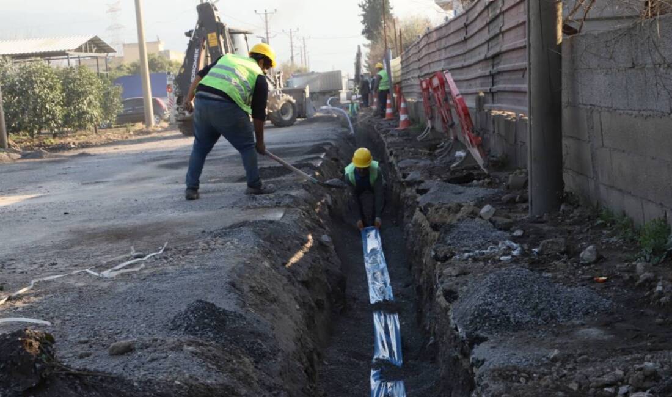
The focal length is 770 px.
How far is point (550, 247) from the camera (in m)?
4.91
